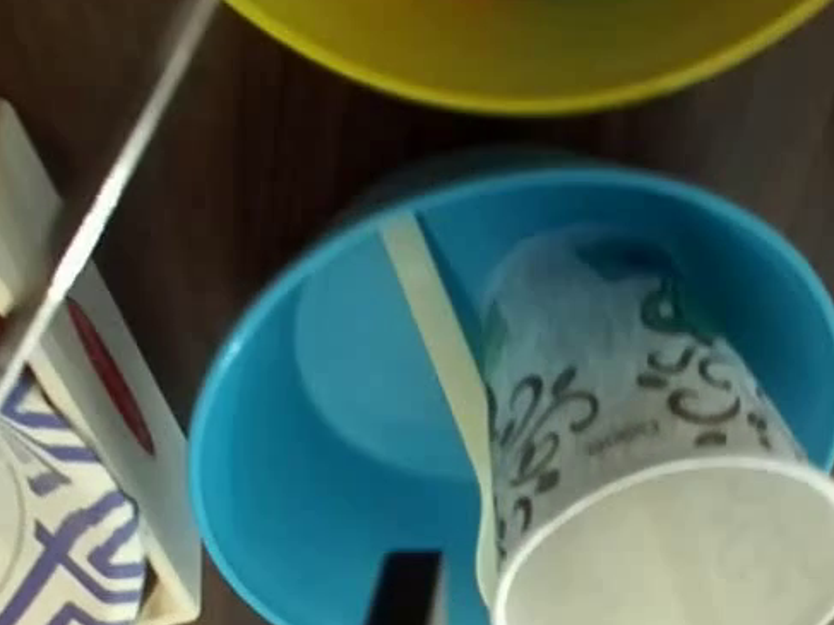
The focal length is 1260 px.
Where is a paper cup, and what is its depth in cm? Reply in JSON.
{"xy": [675, 526], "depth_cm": 35.0}
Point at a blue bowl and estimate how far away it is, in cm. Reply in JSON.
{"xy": [333, 475], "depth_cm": 38.2}
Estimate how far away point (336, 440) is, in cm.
38.6
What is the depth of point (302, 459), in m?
0.370
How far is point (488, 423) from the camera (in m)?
0.328
